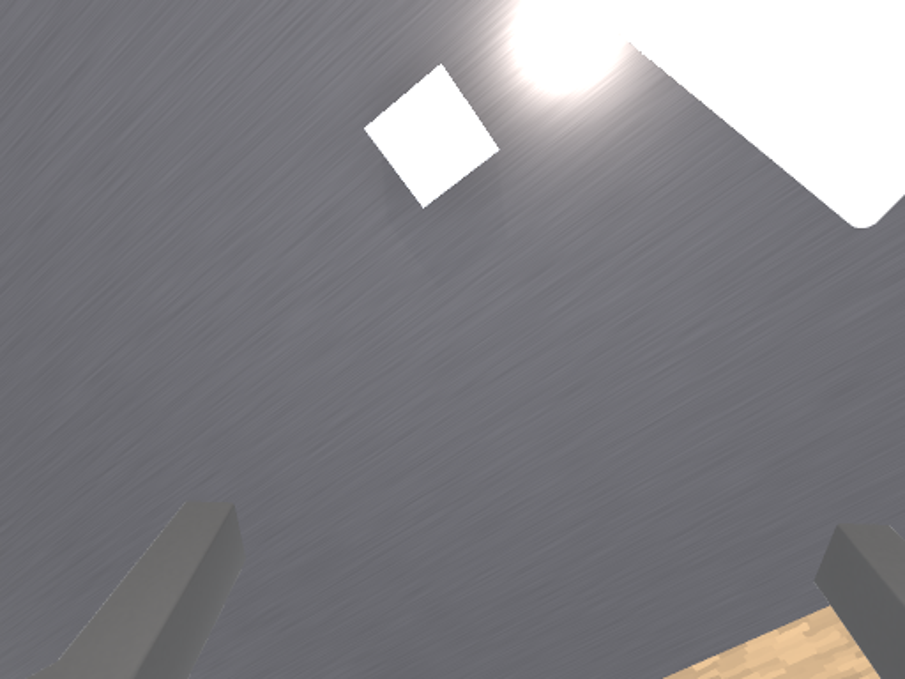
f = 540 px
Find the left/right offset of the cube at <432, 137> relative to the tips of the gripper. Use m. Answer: left by 0.031
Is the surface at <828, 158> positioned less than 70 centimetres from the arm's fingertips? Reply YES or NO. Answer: YES
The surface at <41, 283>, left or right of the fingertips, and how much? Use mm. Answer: left by 304
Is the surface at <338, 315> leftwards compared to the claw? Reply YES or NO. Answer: YES
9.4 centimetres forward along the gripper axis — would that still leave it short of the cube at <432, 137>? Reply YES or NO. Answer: YES
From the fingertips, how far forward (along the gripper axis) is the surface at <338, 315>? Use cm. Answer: 27.4
